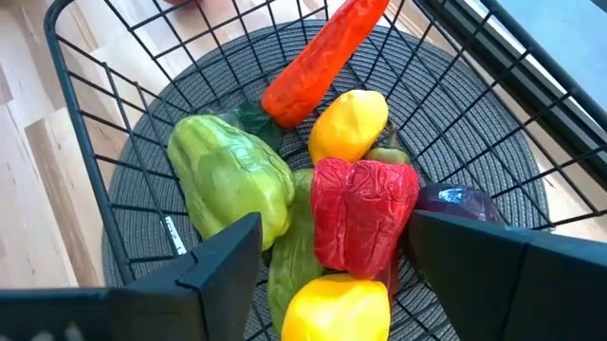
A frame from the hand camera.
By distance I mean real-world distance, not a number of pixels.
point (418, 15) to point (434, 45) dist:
4.1 centimeters
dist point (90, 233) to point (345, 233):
22.9 centimeters
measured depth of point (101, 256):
25.8 centimeters
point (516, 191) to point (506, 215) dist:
2.2 centimeters
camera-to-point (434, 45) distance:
29.5 centimeters
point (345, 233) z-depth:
18.4 centimeters
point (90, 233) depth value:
26.6 centimeters
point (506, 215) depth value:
24.7 centimeters
